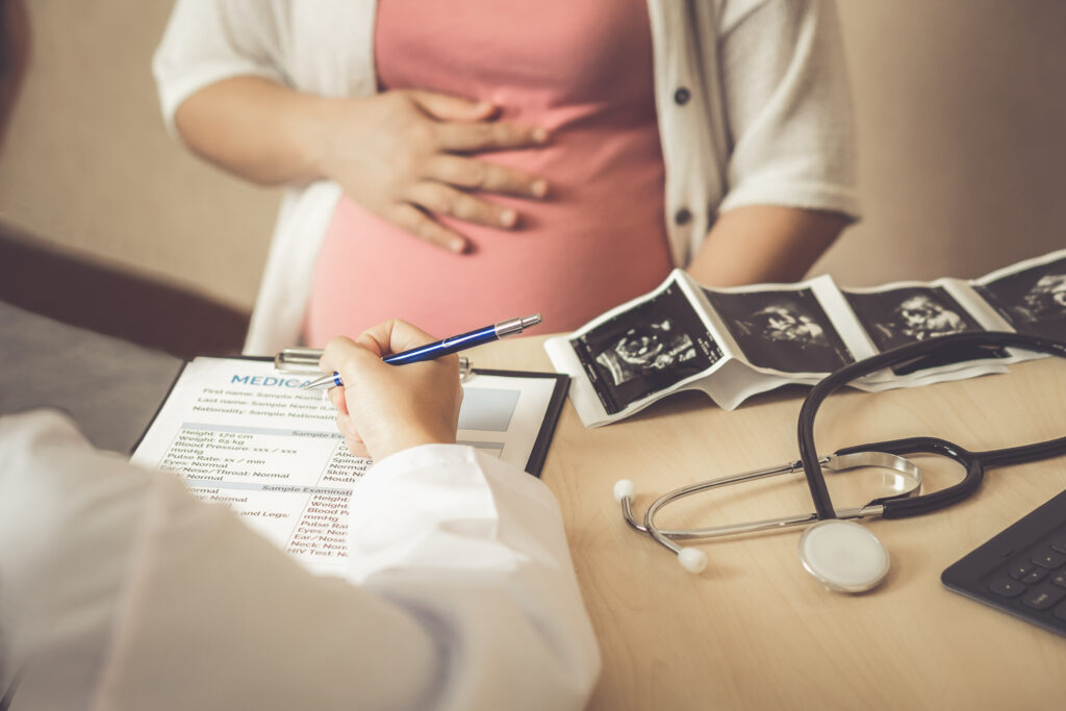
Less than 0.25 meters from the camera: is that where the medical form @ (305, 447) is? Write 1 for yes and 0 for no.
0
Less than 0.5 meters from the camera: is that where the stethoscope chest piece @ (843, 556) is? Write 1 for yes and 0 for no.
1
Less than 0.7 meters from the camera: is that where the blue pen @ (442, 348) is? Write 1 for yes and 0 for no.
1
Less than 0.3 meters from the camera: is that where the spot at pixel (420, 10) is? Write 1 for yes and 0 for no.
0
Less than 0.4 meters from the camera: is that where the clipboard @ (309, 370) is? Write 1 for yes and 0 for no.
0
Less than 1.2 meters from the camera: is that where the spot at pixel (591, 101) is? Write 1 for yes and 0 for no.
1
